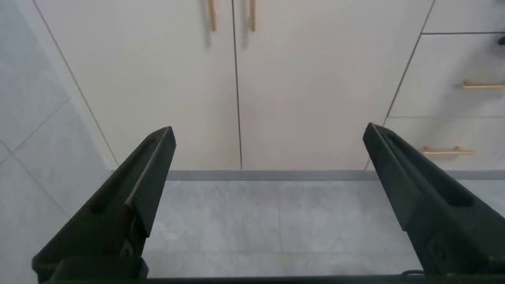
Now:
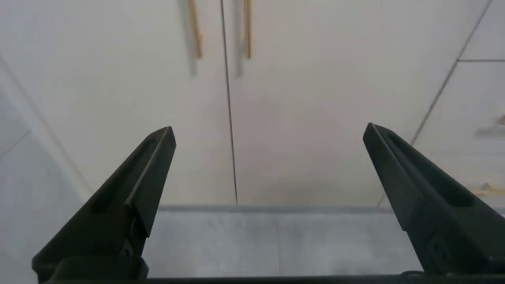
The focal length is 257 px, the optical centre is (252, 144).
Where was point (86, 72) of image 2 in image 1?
[121, 45]
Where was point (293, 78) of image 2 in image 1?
[289, 49]
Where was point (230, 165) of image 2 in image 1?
[236, 129]
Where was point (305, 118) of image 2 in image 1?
[299, 85]
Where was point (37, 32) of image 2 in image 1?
[86, 11]
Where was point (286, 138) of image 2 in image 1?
[284, 103]
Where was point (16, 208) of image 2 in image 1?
[60, 161]
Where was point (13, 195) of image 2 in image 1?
[58, 149]
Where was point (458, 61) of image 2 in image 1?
[421, 33]
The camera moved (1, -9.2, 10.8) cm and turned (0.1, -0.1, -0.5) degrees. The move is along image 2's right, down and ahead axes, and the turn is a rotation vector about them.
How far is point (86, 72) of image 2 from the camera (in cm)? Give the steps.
In image 1: (121, 45)
Lens distortion: small
Corrected for the turn = (121, 45) rotated by (-0.1, 0.1, 0.5) degrees = (123, 44)
Parallax in x = 123 - 86 = 37 px
Pixels from centre = 123 - 252 = -129 px
Depth = (focal length · move right - pixels from centre · move ahead) / parallax = (257 · 1 - (-129) · 10.8) / 37 = (257 - (-1393.2)) / 37 = 1650.2 / 37 = 44.6 cm
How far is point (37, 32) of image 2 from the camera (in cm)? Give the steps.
In image 1: (86, 11)
Lens distortion: too large to triangulate
Estimated depth ≈ 39.6 cm
